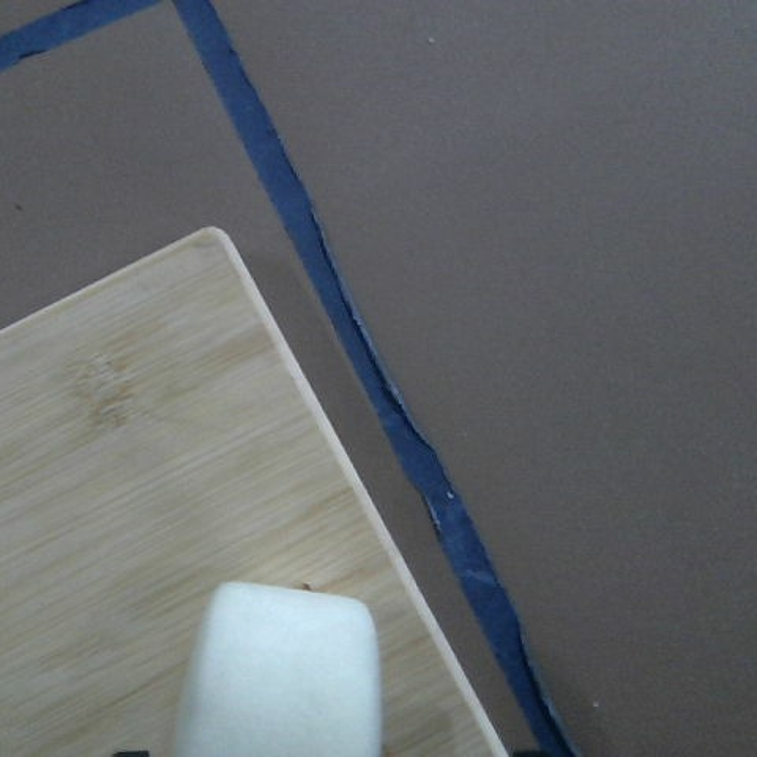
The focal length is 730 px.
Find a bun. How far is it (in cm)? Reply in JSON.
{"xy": [279, 678], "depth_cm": 12.8}
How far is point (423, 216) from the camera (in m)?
0.193
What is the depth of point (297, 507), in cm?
16.8
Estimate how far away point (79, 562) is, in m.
0.167
